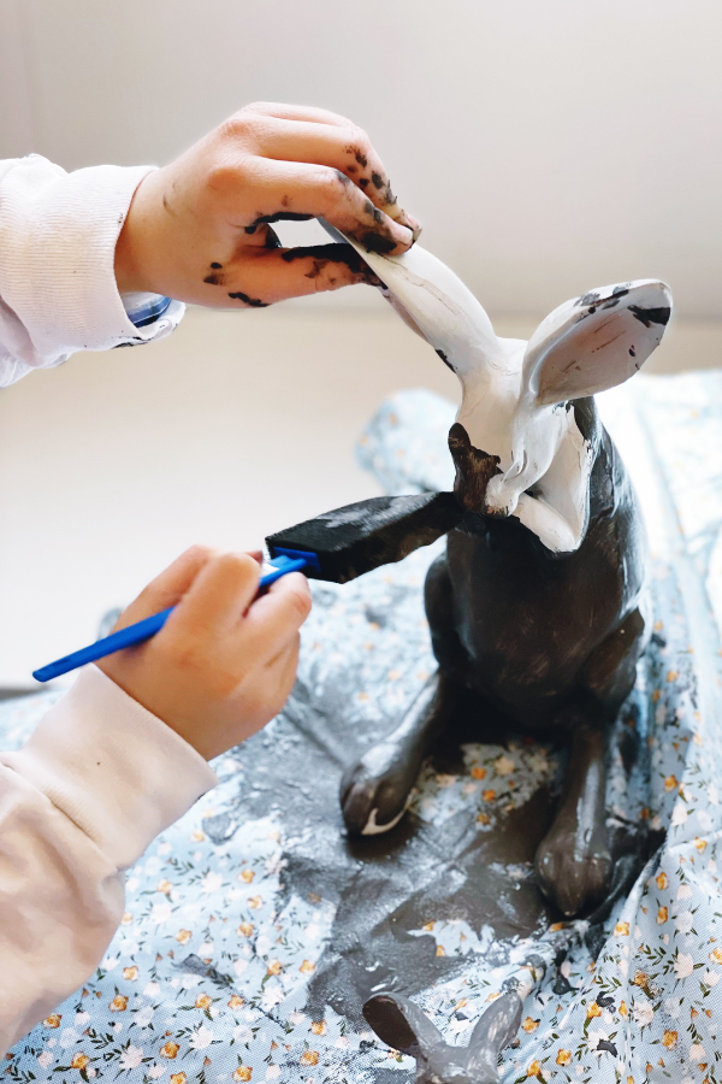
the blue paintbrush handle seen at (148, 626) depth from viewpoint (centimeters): 53.4
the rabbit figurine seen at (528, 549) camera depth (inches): 23.8
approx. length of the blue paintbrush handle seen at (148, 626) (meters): 0.108
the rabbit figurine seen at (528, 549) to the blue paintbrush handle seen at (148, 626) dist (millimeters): 168
